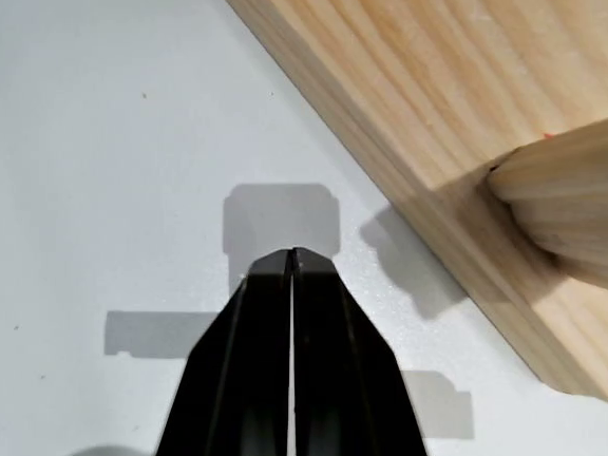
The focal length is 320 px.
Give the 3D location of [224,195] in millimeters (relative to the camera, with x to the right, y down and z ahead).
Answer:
(-33, -13, 131)

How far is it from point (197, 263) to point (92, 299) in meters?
0.04

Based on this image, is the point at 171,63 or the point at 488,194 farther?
the point at 171,63

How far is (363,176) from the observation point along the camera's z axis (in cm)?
13.3

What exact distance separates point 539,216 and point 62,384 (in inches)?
6.94

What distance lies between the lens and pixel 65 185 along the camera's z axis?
0.13m

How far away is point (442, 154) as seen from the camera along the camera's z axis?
4.26 inches

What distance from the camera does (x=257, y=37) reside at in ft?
0.46

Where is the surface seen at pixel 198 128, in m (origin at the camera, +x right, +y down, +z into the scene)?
(-0.044, -0.042, 0.134)

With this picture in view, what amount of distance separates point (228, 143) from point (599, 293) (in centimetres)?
14.3

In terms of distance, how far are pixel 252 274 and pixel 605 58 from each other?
0.482ft

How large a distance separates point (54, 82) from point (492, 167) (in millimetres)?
179

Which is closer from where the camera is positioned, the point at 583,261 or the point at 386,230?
the point at 583,261

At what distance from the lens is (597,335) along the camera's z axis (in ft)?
0.35

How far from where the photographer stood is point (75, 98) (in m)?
0.14

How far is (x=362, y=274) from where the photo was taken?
5.05 inches

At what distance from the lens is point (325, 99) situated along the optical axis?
4.85 inches

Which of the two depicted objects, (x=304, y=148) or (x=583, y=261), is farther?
(x=304, y=148)

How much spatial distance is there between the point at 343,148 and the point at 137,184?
87 millimetres

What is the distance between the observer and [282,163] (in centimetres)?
13.4

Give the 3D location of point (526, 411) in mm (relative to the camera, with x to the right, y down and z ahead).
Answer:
(84, 70, 123)
